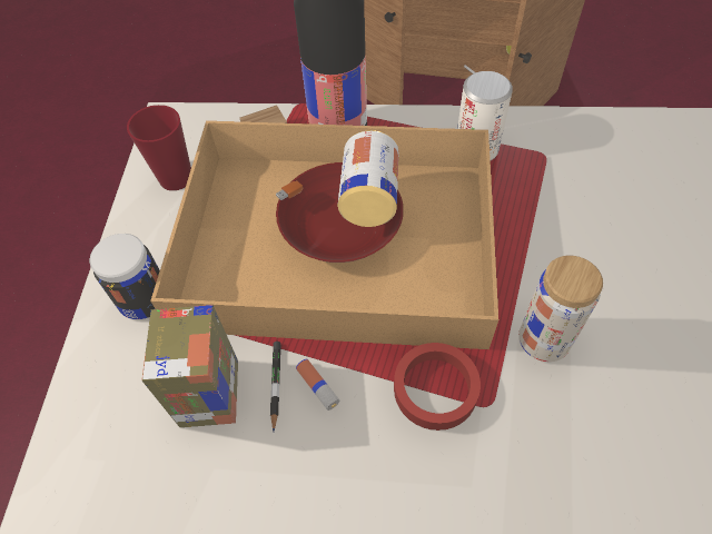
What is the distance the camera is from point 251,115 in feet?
3.077

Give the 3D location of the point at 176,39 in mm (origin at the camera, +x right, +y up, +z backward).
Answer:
(-659, 834, -2252)

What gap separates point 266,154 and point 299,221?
13.9cm

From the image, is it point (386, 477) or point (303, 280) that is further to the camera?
point (303, 280)

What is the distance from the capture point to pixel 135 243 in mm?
728

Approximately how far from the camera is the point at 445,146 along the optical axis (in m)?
0.877

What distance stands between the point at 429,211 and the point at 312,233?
0.554ft

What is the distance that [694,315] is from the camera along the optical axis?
0.766 metres

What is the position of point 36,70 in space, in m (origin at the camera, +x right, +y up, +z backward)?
(-1.135, 0.696, -2.179)

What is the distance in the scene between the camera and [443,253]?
826 millimetres

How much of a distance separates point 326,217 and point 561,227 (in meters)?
0.326

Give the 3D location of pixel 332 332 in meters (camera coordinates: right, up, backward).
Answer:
(-0.029, -0.079, -0.743)

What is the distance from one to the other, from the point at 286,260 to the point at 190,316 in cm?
21.9

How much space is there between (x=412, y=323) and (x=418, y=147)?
29.6 centimetres

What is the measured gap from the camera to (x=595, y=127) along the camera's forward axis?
0.952 meters

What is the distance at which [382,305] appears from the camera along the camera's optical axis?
2.572 feet

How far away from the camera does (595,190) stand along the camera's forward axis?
88.2cm

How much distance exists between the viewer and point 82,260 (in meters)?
1.712

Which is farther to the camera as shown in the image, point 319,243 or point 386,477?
point 319,243

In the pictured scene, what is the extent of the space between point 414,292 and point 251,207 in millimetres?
268
